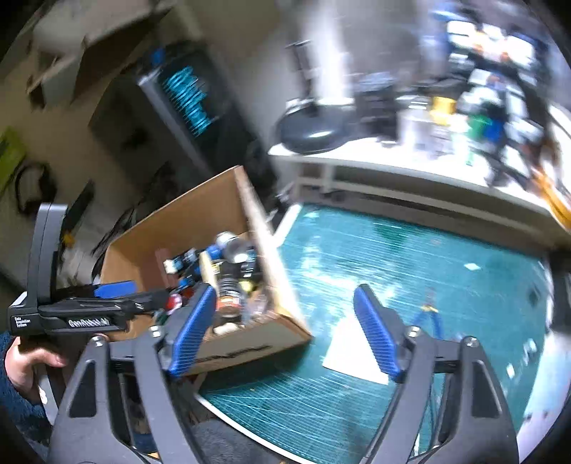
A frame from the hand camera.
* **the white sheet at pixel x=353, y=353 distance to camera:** 26.6 centimetres
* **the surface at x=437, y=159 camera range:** 24.8 centimetres
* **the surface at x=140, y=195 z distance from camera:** 76.3 centimetres
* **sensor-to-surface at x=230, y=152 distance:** 40.7 centimetres
